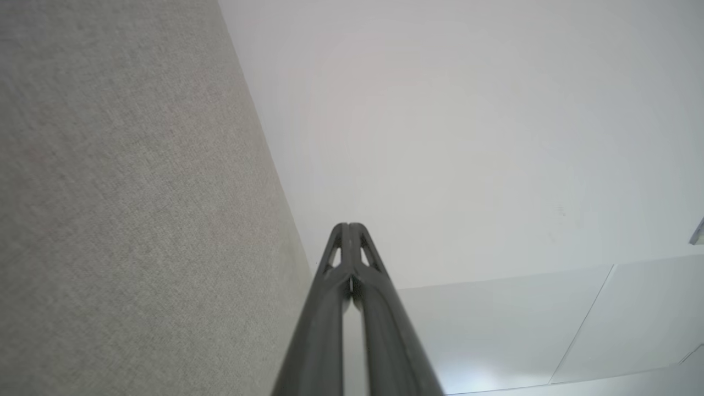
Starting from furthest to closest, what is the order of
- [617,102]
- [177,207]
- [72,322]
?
[617,102] → [177,207] → [72,322]

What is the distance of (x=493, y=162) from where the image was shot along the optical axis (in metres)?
0.568

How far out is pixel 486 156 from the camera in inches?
22.16

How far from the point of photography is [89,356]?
0.430 feet

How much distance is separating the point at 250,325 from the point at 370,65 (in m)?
0.450

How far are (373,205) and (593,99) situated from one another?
47.6 centimetres

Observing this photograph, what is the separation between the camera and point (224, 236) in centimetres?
25.1

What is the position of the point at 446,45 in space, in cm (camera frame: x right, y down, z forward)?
(17.0, -24.8, 47.0)

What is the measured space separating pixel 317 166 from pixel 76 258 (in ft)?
1.675

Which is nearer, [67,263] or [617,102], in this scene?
[67,263]

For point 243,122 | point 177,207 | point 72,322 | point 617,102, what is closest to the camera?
point 72,322

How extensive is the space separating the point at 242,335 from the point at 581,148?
2.163ft

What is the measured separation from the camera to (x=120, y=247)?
15.5 cm

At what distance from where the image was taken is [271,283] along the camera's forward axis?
1.093 ft

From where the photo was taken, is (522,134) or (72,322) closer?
(72,322)

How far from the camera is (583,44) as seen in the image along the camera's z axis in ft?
1.377

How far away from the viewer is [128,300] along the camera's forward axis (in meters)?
0.155

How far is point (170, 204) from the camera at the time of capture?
195 mm

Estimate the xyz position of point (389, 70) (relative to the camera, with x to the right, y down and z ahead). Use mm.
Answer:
(73, -215, 498)

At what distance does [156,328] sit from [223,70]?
262 millimetres

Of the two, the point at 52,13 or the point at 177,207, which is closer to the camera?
the point at 52,13

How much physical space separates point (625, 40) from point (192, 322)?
69.6 cm

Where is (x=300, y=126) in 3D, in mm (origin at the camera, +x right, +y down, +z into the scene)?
(-104, -129, 580)
